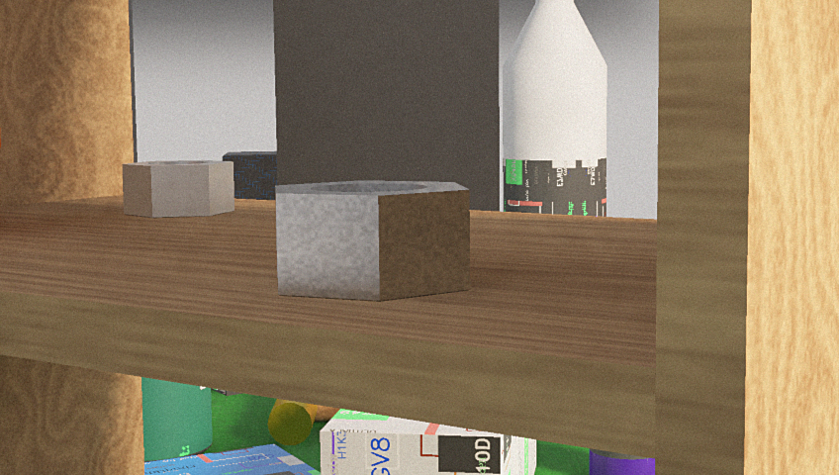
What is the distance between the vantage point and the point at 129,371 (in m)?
0.252

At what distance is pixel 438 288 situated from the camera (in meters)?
0.260

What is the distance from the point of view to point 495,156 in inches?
127.39

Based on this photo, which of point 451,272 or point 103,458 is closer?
point 451,272

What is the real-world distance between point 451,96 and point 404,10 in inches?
9.35

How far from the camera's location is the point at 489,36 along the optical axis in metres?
3.202

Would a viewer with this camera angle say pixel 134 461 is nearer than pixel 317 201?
No

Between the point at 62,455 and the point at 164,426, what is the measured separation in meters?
0.237

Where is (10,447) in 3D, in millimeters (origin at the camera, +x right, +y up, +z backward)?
(-153, -79, -492)

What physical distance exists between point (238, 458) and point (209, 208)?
0.273 m

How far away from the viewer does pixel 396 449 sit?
54.4cm

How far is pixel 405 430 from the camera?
544mm

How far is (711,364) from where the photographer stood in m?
0.184

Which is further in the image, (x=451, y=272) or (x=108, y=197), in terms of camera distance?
(x=108, y=197)

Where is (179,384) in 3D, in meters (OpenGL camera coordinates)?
(-0.137, -0.084, -0.752)

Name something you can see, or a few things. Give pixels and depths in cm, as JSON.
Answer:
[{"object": "nut", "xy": [372, 239], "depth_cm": 25.1}]

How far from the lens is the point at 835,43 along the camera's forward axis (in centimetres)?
20.6

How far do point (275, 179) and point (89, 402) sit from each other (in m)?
3.378
